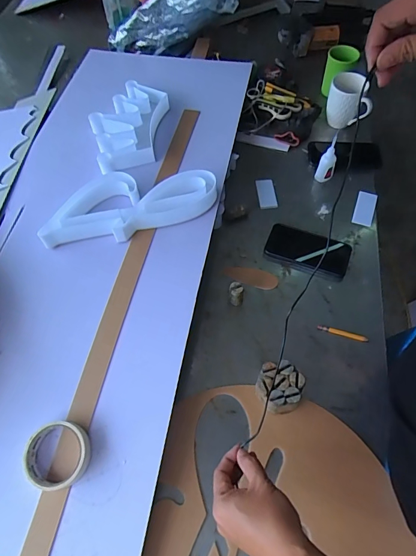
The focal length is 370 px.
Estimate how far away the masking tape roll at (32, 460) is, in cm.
53.0
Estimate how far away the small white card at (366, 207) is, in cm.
80.6
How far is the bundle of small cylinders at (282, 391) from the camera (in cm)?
59.4
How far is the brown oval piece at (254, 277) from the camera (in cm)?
72.8
